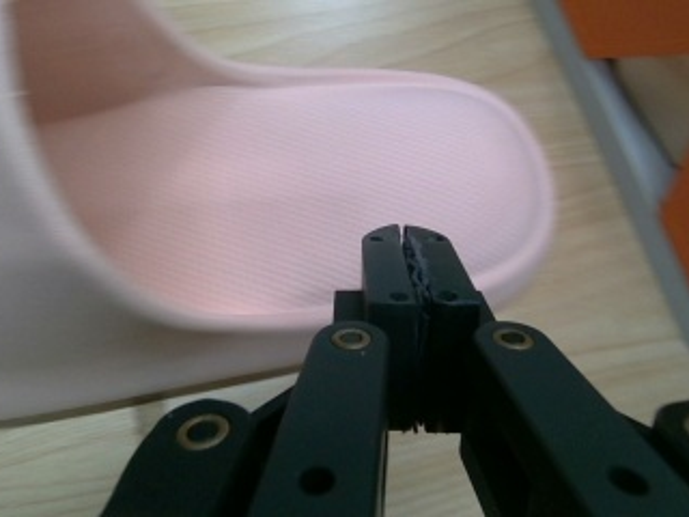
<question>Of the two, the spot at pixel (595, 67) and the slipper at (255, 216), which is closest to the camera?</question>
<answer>slipper at (255, 216)</answer>
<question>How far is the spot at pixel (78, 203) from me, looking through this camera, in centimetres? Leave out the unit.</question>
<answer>15.2</answer>
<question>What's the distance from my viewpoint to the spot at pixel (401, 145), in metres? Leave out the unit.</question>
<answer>0.160</answer>
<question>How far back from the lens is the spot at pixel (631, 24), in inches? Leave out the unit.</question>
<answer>6.7</answer>
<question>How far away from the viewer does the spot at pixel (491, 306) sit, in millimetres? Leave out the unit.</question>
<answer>165</answer>
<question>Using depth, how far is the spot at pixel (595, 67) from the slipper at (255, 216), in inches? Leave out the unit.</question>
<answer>6.1</answer>
